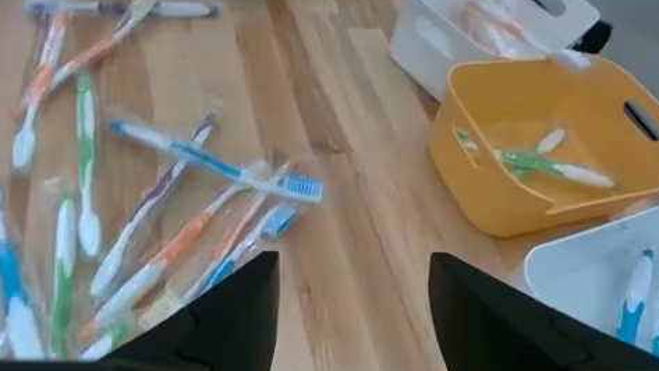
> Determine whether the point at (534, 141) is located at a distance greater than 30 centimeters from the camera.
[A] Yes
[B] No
[A]
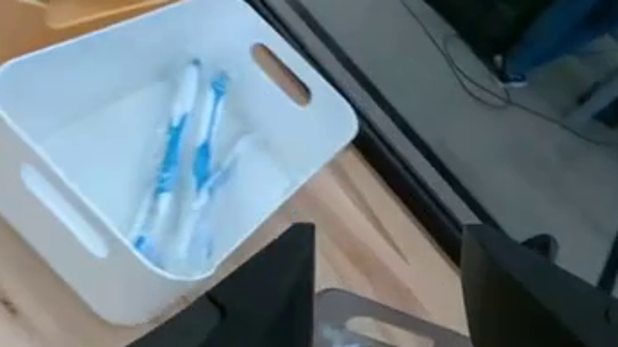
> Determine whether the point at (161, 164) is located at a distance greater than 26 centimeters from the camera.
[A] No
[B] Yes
[B]
